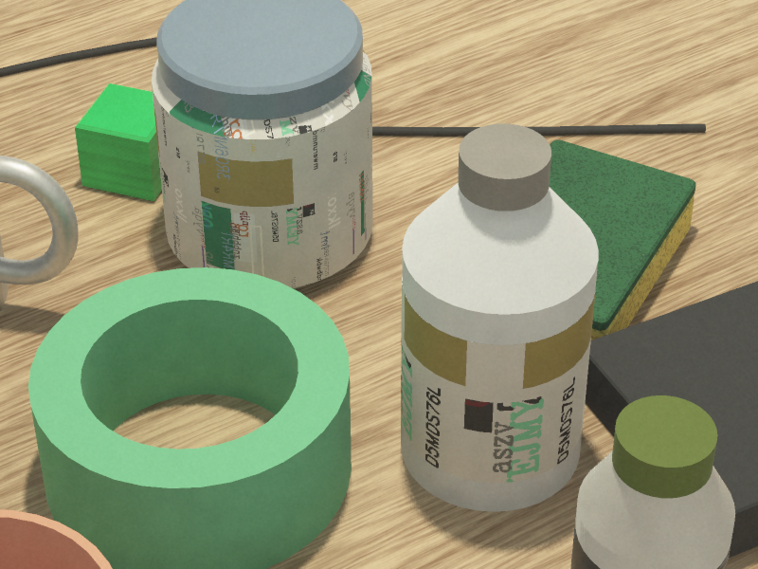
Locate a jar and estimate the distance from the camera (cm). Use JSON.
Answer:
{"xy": [264, 137], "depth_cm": 71.4}

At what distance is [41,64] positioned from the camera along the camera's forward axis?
891 millimetres

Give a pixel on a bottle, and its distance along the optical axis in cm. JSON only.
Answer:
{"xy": [656, 494], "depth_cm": 55.9}

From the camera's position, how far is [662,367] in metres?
0.70

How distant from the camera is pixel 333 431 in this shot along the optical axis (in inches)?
25.68

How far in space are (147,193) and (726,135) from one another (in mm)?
259

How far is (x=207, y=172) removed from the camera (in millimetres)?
731

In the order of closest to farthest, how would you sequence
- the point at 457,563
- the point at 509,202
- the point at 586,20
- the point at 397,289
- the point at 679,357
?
the point at 509,202 < the point at 457,563 < the point at 679,357 < the point at 397,289 < the point at 586,20

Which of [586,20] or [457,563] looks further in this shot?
[586,20]

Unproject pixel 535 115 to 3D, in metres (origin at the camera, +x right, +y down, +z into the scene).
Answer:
(0.071, -0.077, 0.864)

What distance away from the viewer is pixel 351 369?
73.7 cm

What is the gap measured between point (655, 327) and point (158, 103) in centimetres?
20.8

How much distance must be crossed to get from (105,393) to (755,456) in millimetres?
235

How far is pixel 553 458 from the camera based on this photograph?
67.3 cm

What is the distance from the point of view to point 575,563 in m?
0.59

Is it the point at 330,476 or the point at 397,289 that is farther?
the point at 397,289

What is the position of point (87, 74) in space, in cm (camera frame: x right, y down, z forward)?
(-13.6, -9.8, 88.9)

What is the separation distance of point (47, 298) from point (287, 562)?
0.17 metres

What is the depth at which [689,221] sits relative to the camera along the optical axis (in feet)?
2.60
